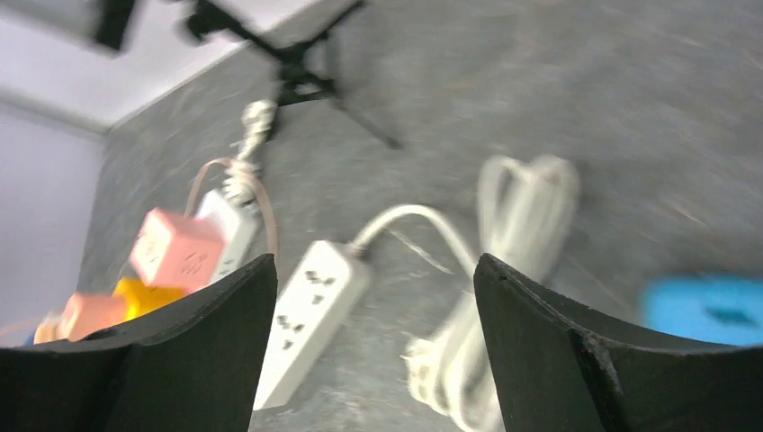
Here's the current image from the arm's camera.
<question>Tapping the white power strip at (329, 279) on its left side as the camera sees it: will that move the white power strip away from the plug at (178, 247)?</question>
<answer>Yes.</answer>
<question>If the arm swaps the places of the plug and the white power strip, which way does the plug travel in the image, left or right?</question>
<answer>Right.</answer>
